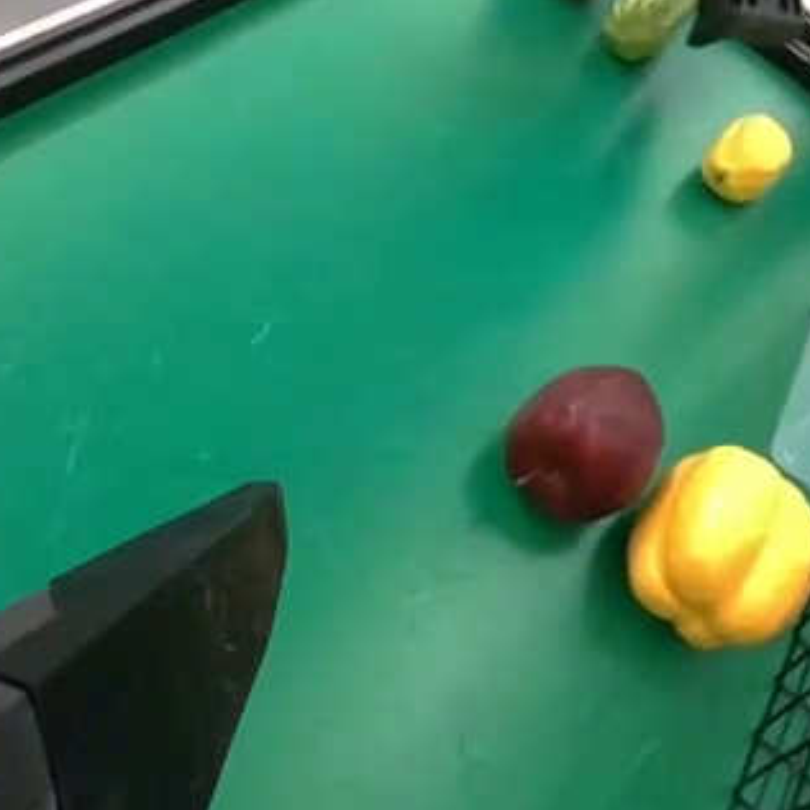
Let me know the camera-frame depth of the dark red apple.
34.7 cm

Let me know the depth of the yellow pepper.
33.6 cm

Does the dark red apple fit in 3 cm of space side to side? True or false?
false

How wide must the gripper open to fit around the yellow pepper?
7.6 cm

